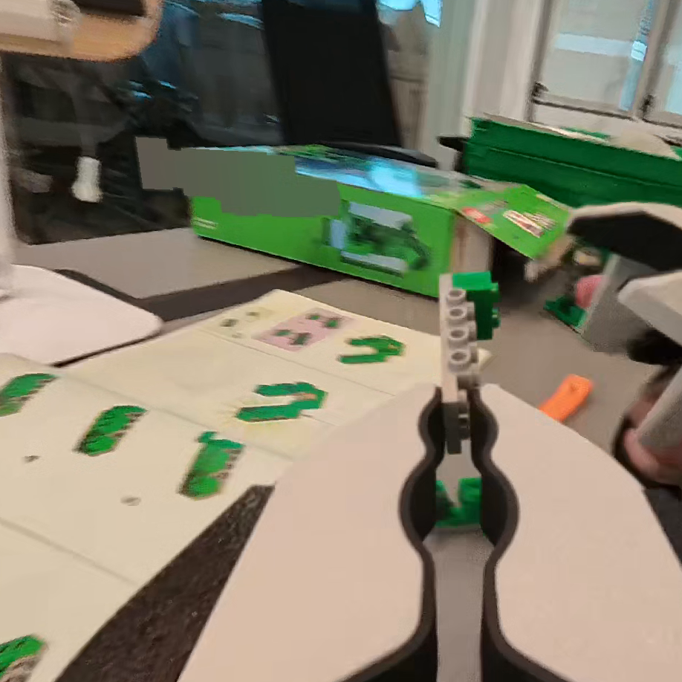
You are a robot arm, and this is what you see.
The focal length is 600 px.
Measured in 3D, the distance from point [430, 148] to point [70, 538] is 181.5 inches.
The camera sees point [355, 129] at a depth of 59.2 inches.
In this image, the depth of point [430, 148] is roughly 178.5 inches.
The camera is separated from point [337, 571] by 3.1 inches.
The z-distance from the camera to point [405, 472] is 3.8 inches.
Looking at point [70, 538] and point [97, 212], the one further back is point [97, 212].
